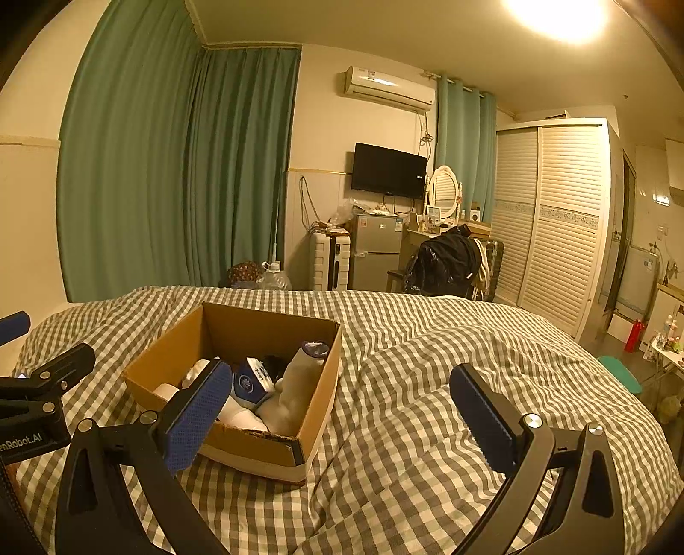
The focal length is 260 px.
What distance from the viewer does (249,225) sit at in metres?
2.281

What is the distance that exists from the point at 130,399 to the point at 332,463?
0.910 feet

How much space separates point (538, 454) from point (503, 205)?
312.3 centimetres

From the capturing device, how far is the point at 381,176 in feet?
7.369

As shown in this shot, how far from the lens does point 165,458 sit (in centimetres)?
5.2

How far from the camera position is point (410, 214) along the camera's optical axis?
93.63 inches

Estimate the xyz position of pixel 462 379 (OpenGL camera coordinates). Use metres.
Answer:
(0.050, -0.039, -0.096)

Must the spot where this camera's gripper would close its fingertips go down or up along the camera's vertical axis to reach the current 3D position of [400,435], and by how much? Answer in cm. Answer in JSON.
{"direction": "down", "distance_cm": 12.0}

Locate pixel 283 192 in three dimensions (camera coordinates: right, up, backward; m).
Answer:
(-0.509, 0.819, -2.163)

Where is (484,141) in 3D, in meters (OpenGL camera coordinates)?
(1.625, 1.647, -2.360)

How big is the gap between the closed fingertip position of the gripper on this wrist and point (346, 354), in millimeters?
310

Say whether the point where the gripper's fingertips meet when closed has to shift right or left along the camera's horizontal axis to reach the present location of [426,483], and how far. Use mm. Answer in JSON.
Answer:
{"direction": "right", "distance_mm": 66}

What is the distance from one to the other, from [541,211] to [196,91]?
11.158 feet

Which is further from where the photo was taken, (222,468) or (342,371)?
(342,371)

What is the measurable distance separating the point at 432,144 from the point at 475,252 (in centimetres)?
157.1

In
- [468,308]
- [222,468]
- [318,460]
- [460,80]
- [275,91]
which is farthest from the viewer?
[460,80]

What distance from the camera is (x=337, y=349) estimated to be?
30.6 cm

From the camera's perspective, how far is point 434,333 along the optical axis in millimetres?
454

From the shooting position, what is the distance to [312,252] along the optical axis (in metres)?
2.060

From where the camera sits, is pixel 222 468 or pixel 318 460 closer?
pixel 222 468

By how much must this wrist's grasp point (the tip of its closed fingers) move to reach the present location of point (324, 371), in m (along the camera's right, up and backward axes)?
(-0.019, -0.048, -0.122)

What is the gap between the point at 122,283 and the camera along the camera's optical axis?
0.998 metres

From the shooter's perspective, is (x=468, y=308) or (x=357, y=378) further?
(x=468, y=308)

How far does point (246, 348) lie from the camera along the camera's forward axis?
0.373m

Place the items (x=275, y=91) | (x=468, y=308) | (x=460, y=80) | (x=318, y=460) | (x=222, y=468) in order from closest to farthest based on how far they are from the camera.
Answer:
(x=222, y=468)
(x=318, y=460)
(x=468, y=308)
(x=275, y=91)
(x=460, y=80)

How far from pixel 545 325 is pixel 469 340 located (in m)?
0.426

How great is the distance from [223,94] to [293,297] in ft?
7.560
